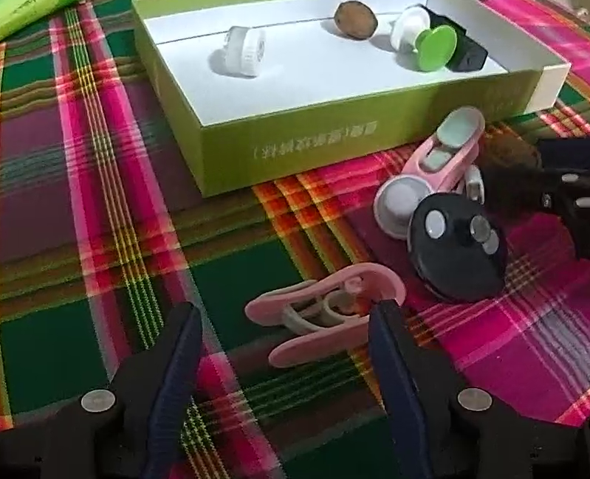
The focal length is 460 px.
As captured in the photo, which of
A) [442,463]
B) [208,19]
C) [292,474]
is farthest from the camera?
[208,19]

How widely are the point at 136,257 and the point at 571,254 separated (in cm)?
18.7

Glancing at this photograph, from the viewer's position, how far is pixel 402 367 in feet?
0.299

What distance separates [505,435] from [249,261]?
11.5 centimetres

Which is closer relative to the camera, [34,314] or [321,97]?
[34,314]

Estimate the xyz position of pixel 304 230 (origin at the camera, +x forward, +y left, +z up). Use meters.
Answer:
(0.178, -0.004, 0.003)

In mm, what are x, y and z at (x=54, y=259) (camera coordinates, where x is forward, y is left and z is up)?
(158, 92, -9)

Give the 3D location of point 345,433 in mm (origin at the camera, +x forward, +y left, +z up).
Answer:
(130, -16, -60)

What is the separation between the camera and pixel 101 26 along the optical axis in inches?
10.88

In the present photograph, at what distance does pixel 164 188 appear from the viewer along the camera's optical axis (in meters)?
0.185

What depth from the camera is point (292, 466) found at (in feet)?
0.400

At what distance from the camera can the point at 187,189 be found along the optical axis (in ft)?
0.611

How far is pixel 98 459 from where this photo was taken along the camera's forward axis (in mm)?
65

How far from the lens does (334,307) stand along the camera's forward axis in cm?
14.4

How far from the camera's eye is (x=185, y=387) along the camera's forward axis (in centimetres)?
9.3

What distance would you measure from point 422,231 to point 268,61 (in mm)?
157

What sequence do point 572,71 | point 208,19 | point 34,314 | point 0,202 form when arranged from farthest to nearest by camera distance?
point 572,71 > point 208,19 > point 0,202 > point 34,314

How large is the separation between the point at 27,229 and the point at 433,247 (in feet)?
0.522

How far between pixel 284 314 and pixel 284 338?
0.012m

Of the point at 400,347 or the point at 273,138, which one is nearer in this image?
the point at 400,347

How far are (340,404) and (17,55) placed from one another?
29.5 cm

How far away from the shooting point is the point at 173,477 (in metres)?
0.116

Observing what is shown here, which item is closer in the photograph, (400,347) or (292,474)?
(400,347)
